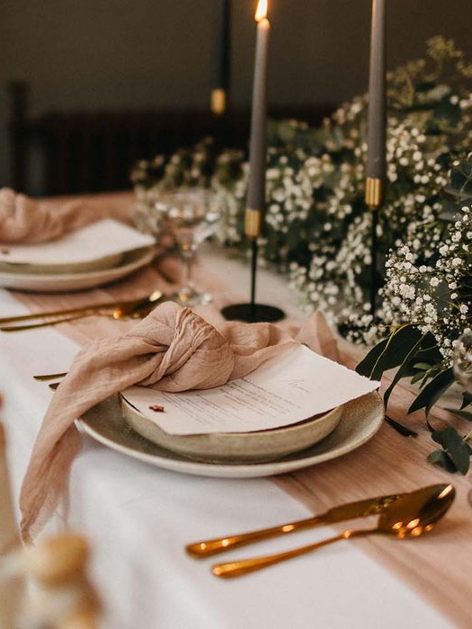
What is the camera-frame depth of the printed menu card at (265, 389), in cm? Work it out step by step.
Opposite edges: (121, 394), (379, 382)
True size parallel to the image plane ≈ 29.6 cm
Size in the image = √((379 - 121)² + (394 - 382)²) = 258 px
Focal length ≈ 860 px
Distance = focal length · true size / size in the image = 860 · 29.6 / 258 = 98.7 cm
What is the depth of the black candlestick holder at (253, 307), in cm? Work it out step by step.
Opposite edges: (246, 211), (273, 322)
True size parallel to the image plane ≈ 18.8 cm
Size in the image = √((273 - 246)² + (322 - 211)²) = 114 px
Distance = focal length · true size / size in the image = 860 · 18.8 / 114 = 141.8 cm
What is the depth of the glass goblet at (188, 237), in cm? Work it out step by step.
Opposite edges: (180, 190), (208, 304)
True size parallel to the image plane ≈ 20.2 cm
Size in the image = √((208 - 180)² + (304 - 190)²) = 117 px
Distance = focal length · true size / size in the image = 860 · 20.2 / 117 = 148.5 cm
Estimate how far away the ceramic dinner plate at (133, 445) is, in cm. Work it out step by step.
Opposite edges: (78, 426), (383, 421)
True size parallel to the image plane ≈ 33.0 cm
Size in the image = √((383 - 78)² + (426 - 421)²) = 305 px
Distance = focal length · true size / size in the image = 860 · 33.0 / 305 = 93.0 cm
